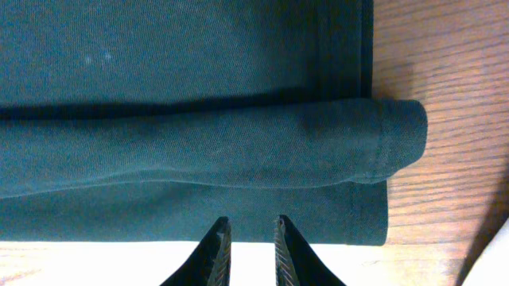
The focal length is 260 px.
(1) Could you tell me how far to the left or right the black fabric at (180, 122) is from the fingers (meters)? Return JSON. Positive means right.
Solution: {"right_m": -0.035}
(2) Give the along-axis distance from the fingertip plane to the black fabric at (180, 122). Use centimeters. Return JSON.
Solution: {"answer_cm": 4.8}
